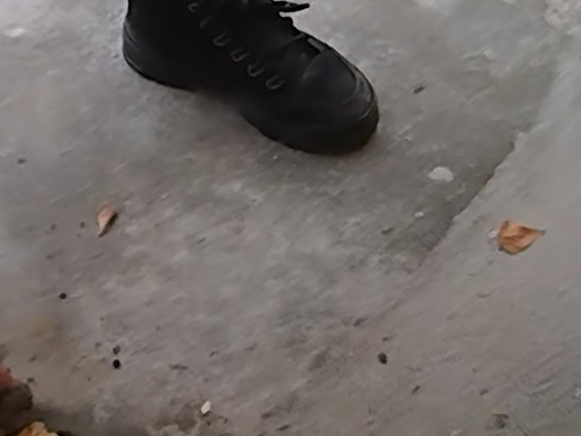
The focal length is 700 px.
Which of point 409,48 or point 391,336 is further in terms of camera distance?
point 409,48

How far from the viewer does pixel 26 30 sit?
0.703 metres

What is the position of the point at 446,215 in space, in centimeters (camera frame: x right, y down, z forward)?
(12.7, -0.2, 56.1)

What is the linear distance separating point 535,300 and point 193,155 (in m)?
0.307

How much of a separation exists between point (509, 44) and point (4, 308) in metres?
0.498

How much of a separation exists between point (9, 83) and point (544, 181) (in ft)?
1.635

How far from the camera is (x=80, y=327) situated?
536mm

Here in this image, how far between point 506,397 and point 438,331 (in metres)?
0.065

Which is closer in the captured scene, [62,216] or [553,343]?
[553,343]

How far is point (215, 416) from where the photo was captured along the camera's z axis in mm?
497

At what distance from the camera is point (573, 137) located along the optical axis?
587 millimetres

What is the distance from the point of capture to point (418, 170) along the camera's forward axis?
585mm

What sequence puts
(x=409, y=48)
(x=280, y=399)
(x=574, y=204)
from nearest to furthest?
(x=280, y=399) → (x=574, y=204) → (x=409, y=48)

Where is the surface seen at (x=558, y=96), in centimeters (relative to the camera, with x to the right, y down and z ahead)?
(23.8, -10.8, 61.0)

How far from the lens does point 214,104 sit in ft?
2.073

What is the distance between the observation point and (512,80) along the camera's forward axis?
62.6 centimetres

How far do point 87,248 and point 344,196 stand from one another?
215 mm

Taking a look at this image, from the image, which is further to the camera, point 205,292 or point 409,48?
point 409,48

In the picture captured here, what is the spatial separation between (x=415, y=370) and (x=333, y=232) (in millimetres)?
127

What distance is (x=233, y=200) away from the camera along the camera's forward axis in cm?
58.7

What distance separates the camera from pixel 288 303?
53.5 cm

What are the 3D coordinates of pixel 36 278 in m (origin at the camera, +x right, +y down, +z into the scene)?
(-0.201, 0.047, 0.558)

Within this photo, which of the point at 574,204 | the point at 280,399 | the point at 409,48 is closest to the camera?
the point at 280,399
